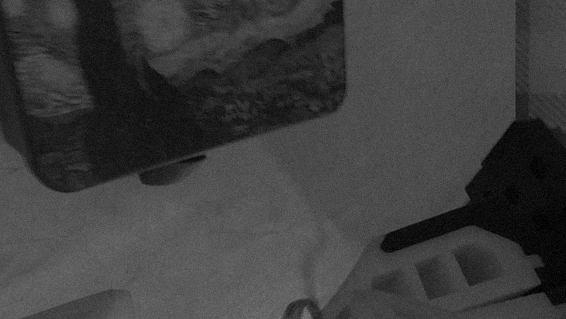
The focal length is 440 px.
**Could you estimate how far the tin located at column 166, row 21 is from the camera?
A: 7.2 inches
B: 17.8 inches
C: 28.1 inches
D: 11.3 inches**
A: 7.2 inches

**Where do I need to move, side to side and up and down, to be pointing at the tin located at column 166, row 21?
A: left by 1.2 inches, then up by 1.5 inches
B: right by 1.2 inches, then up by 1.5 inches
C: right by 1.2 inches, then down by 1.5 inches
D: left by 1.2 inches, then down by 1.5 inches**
A: left by 1.2 inches, then up by 1.5 inches

